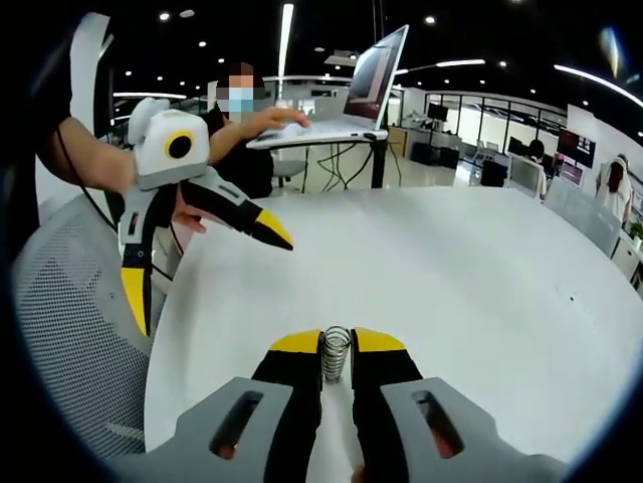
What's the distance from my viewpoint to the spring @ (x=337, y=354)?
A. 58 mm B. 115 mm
B
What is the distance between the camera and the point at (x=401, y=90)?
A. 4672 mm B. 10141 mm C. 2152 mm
A
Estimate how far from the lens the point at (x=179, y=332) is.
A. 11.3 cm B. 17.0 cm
B
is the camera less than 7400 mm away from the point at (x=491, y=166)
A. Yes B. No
A
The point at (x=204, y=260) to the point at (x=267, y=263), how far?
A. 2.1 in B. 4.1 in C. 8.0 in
B
